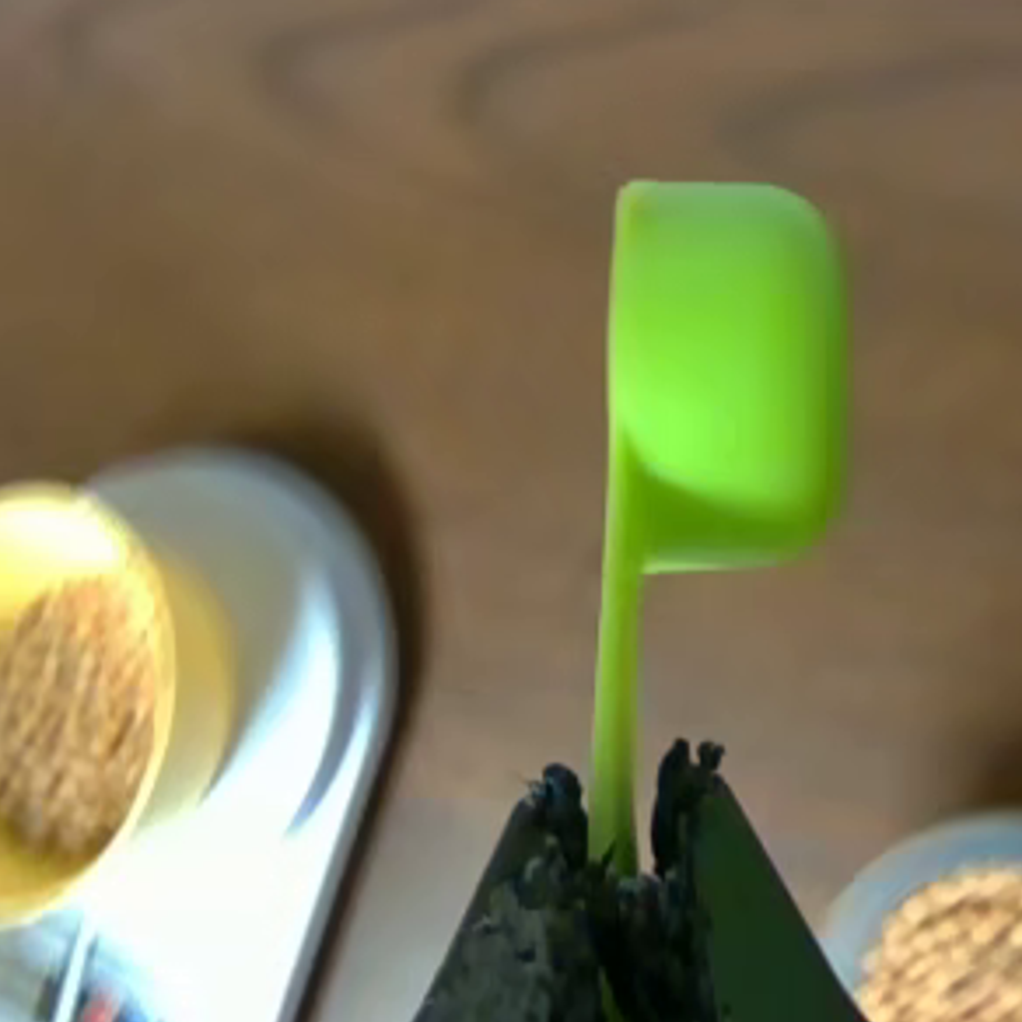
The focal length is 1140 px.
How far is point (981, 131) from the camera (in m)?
0.35
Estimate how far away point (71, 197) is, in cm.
46.9
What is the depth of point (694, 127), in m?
0.39
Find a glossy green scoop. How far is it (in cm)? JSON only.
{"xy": [729, 337], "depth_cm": 11.3}
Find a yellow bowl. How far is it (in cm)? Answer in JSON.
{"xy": [29, 540], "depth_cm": 35.3}
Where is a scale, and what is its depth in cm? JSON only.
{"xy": [117, 1002], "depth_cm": 36.7}
